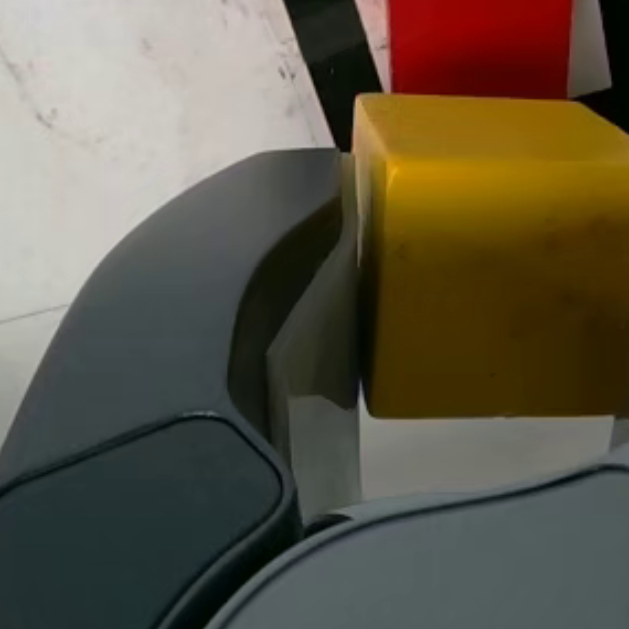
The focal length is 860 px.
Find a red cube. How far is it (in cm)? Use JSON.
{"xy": [477, 12], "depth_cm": 19.0}
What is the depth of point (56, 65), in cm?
23.7
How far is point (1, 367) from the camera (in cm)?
29.8
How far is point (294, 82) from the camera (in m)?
0.239
